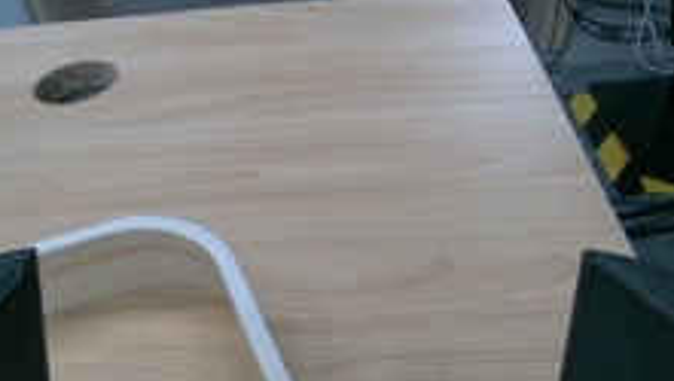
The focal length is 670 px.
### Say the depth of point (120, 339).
219 mm

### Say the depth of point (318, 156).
297 mm

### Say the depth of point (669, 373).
80 mm

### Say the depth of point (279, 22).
406 mm

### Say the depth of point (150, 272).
233 mm

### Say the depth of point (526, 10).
1599 mm

